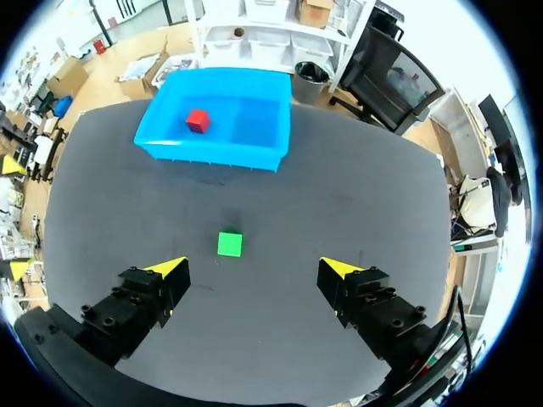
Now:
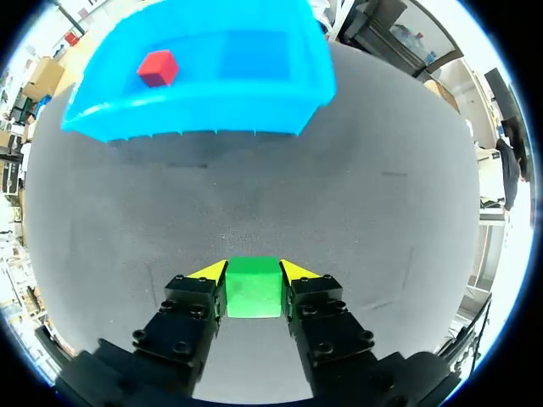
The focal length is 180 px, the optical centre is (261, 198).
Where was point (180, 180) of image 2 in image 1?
[206, 190]
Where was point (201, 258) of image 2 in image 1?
[212, 236]
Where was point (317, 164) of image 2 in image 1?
[285, 189]
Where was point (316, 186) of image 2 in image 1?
[283, 201]
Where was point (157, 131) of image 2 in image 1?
[195, 160]
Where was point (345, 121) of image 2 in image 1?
[306, 165]
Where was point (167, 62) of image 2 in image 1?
[204, 118]
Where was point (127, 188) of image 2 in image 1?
[170, 190]
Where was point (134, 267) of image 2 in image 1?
[163, 241]
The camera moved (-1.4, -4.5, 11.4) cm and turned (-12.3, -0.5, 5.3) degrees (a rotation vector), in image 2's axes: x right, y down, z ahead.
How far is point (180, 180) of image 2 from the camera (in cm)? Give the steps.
In image 1: (206, 190)
Lens distortion: too large to triangulate
Depth ≈ 14.4 cm
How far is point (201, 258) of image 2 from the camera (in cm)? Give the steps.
In image 1: (212, 236)
Lens distortion: too large to triangulate
Depth ≈ 14.4 cm
